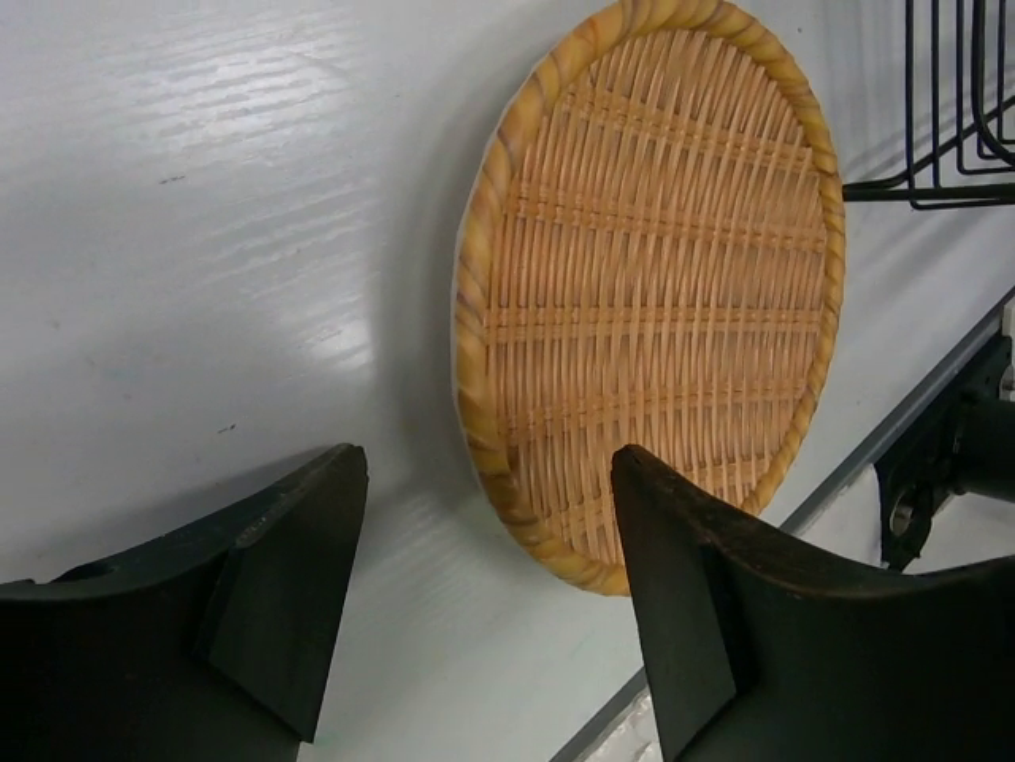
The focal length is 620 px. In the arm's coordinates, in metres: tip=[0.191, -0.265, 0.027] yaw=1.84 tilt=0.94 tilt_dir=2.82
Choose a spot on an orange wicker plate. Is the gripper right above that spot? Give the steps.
Orange wicker plate: pixel (651, 294)
Spot straight below the gripper: (487, 457)
Gap right in the picture ~ 0.071 m
Gap up in the picture ~ 0.038 m
Picture right, in the arm's axes = (cos(yaw), sin(yaw)) = (cos(1.84), sin(1.84)) = (-0.266, 0.964)
Picture up, in the arm's axes = (-sin(yaw), cos(yaw)) = (-0.964, -0.266)
Move = gap right * picture right + gap up * picture up = 0.071 * (-0.266, 0.964) + 0.038 * (-0.964, -0.266) = (-0.056, 0.058) m
Goal = tip + move = (0.191, -0.265) + (-0.056, 0.058) = (0.135, -0.207) m
Distance to move = sqrt((-0.056)**2 + 0.058**2) = 0.081 m
Lined up (within 0.02 m)? 0.081 >= 0.02, so no
